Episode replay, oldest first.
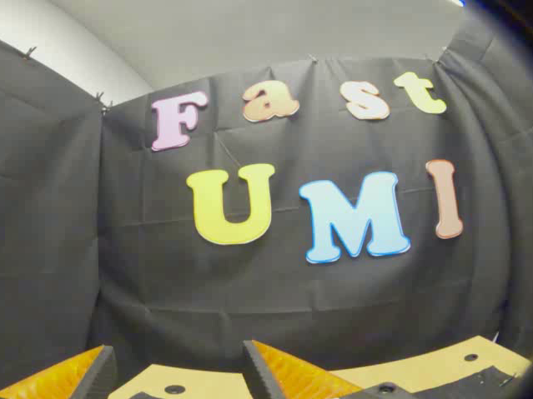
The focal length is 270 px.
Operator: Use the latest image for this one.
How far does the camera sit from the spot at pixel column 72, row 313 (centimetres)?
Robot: The depth of the spot at pixel column 72, row 313 is 90 centimeters.
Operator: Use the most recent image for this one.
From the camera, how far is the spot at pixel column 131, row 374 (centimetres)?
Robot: The camera's distance to the spot at pixel column 131, row 374 comes out to 93 centimeters.
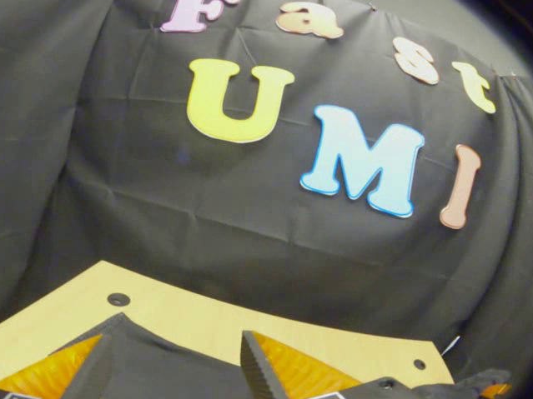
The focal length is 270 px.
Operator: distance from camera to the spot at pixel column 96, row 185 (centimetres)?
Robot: The spot at pixel column 96, row 185 has a depth from the camera of 92 centimeters.
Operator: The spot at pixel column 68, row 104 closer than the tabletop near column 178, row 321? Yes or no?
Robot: no
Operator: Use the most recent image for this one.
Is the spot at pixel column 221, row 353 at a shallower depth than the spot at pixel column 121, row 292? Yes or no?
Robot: yes
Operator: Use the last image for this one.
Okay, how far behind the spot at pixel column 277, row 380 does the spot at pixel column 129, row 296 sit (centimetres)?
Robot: Relative to the camera, the spot at pixel column 129, row 296 is deeper than the spot at pixel column 277, row 380 by 49 centimeters.
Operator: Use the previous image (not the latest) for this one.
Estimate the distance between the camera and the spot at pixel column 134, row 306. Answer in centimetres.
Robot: The depth at the spot at pixel column 134, row 306 is 101 centimeters.
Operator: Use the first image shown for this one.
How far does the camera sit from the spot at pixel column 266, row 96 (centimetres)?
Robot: The spot at pixel column 266, row 96 lies at roughly 117 centimeters from the camera.
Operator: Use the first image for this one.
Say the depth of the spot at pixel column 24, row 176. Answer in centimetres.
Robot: The spot at pixel column 24, row 176 lies at roughly 82 centimeters from the camera.
